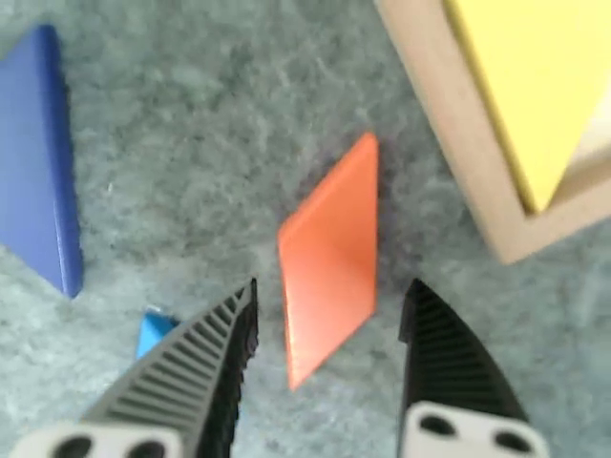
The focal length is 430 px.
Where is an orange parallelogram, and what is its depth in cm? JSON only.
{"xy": [327, 240], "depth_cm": 11.2}
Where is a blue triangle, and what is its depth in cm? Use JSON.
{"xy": [39, 223], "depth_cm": 10.9}
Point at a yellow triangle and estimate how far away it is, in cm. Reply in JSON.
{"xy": [539, 52], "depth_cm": 9.7}
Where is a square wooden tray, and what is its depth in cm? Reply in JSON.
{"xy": [418, 28], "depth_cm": 9.7}
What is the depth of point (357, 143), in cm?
10.8
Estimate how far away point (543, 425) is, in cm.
15.0
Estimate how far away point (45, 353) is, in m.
0.14
